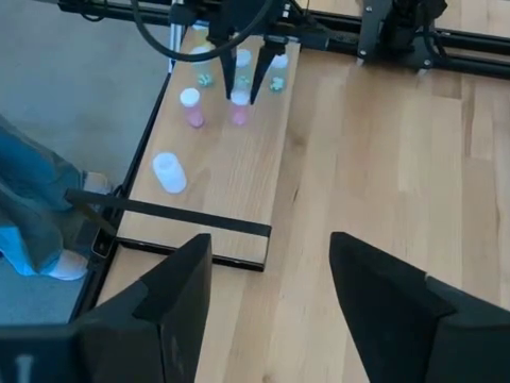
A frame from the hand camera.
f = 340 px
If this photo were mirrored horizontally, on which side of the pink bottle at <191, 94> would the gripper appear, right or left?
Left
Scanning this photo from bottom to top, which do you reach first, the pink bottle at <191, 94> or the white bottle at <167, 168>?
The white bottle
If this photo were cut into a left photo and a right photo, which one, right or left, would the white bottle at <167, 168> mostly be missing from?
Right
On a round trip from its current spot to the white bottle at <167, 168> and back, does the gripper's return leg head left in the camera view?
No
